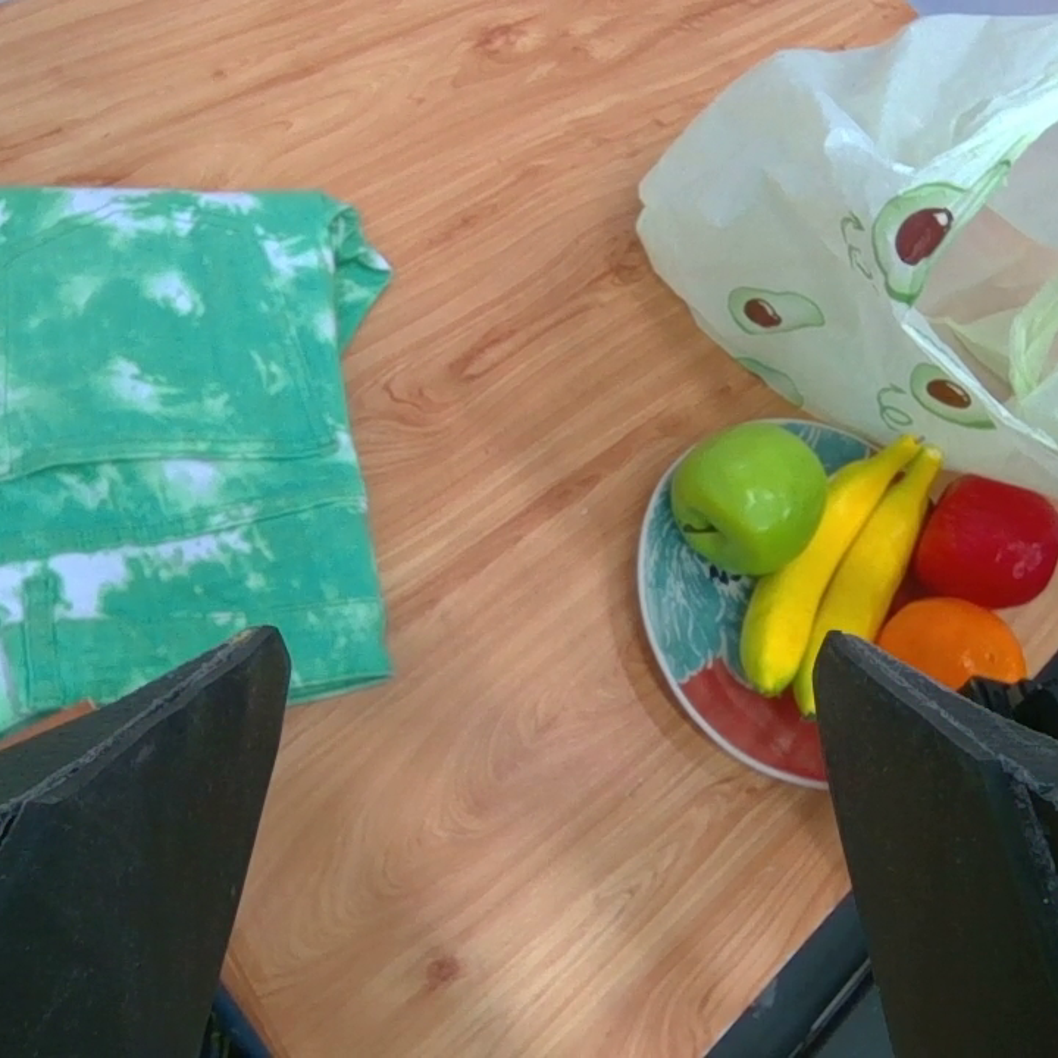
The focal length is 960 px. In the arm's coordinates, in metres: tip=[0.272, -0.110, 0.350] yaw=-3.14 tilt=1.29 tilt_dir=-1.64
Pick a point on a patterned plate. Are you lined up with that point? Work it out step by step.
Patterned plate: at (686, 641)
Going straight down, the gripper lands at: (381, 849)
Offset right in the picture ≈ 0.152 m
Offset up in the picture ≈ 0.111 m
Picture right, in the arm's axes = (cos(yaw), sin(yaw)) = (cos(-3.14), sin(-3.14)) = (-1.000, -0.002)
Picture up, in the arm's axes = (-sin(yaw), cos(yaw)) = (0.002, -1.000)
Move = offset right * picture right + offset up * picture up = 0.152 * (-1.000, -0.002) + 0.111 * (0.002, -1.000) = (-0.152, -0.111) m
Target = tip + move = (0.272, -0.110) + (-0.152, -0.111) = (0.120, -0.221) m
Length of the move = sqrt((-0.152)^2 + (-0.111)^2) = 0.188 m
Lined up (within 0.02 m)? 0.188 >= 0.02, so no
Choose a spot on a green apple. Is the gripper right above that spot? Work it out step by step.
Green apple: at (747, 495)
Going straight down, the gripper lands at: (381, 849)
Offset right in the picture ≈ 0.163 m
Offset up in the picture ≈ 0.170 m
Picture right, in the arm's axes = (cos(yaw), sin(yaw)) = (cos(-3.14), sin(-3.14)) = (-1.000, -0.002)
Picture up, in the arm's axes = (-sin(yaw), cos(yaw)) = (0.002, -1.000)
Move = offset right * picture right + offset up * picture up = 0.163 * (-1.000, -0.002) + 0.170 * (0.002, -1.000) = (-0.163, -0.170) m
Target = tip + move = (0.272, -0.110) + (-0.163, -0.170) = (0.109, -0.280) m
Length of the move = sqrt((-0.163)^2 + (-0.170)^2) = 0.236 m
Lined up (within 0.02 m)? 0.236 >= 0.02, so no
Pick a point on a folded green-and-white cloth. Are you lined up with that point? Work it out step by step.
Folded green-and-white cloth: at (63, 420)
Going straight down, the gripper lands at: (381, 849)
Offset right in the picture ≈ -0.169 m
Offset up in the picture ≈ 0.186 m
Picture right, in the arm's axes = (cos(yaw), sin(yaw)) = (cos(-3.14), sin(-3.14)) = (-1.000, -0.002)
Picture up, in the arm's axes = (-sin(yaw), cos(yaw)) = (0.002, -1.000)
Move = offset right * picture right + offset up * picture up = -0.169 * (-1.000, -0.002) + 0.186 * (0.002, -1.000) = (0.169, -0.186) m
Target = tip + move = (0.272, -0.110) + (0.169, -0.186) = (0.441, -0.296) m
Length of the move = sqrt(0.169^2 + (-0.186)^2) = 0.251 m
Lined up (within 0.02 m)? 0.251 >= 0.02, so no
